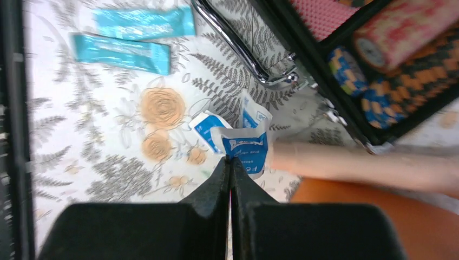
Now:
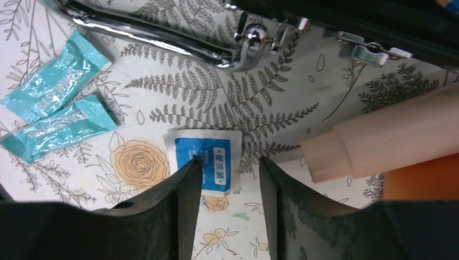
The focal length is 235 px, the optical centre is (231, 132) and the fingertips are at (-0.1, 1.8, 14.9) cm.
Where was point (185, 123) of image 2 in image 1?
[212, 97]
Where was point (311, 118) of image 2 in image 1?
[282, 132]
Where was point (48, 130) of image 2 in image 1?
[114, 49]
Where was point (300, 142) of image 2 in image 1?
[271, 143]
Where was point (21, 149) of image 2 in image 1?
[81, 49]
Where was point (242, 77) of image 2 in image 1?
[261, 90]
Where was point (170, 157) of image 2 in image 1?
[188, 112]
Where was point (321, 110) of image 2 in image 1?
[289, 130]
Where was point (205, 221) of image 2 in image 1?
[180, 167]
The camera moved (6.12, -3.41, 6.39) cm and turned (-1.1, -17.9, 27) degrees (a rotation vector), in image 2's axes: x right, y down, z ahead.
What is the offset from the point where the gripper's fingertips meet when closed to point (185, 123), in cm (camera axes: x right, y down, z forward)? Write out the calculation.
Match in image 1: (212, 97)
Lens distortion: small
Corrected for the turn = (212, 97) rotated by (1.1, 17.9, -27) degrees = (268, 87)
Disparity in x = 268 - 185 = 83 px
Pixels from centre = 268 - 231 = 37 px
Depth = (focal length × move right - pixels from centre × move ahead) / disparity = (235 × 6.12 - 37 × 6.39) / 83 = (1438.2 - 236.43) / 83 = 1201.77 / 83 = 14.5 cm
Right of the camera = (x - centre x) × depth / focal length = (185 - 231) × 14.5 / 235 = -2.8 cm
Down from the camera = (y - centre y) × depth / focal length = (123 - 132) × 14.5 / 235 = -0.6 cm
Offset = (right, down, depth) - fingertips = (-2.8, -0.6, 14.5) - (-0.1, 1.8, 14.9) = (-2.7, -2.4, -0.4) cm
Is that point where the fingertips would close? no
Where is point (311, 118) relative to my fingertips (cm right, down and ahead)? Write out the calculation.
Match in image 1: (282, 132)
Lens distortion: small
Corrected for the turn = (282, 132) rotated by (1.1, 17.9, -27) degrees = (357, 83)
Disparity in x = 357 - 311 = 46 px
Pixels from centre = 357 - 231 = 126 px
Depth = (focal length × move right - pixels from centre × move ahead) / disparity = (235 × 6.12 - 126 × 6.39) / 46 = (1438.2 - 805.14) / 46 = 633.06 / 46 = 13.8 cm
Right of the camera = (x - centre x) × depth / focal length = (311 - 231) × 13.8 / 235 = 4.7 cm
Down from the camera = (y - centre y) × depth / focal length = (118 - 132) × 13.8 / 235 = -0.8 cm
Offset = (right, down, depth) - fingertips = (4.7, -0.8, 13.8) - (-0.1, 1.8, 14.9) = (4.8, -2.6, -1.1) cm
Is that point where the fingertips would close? no
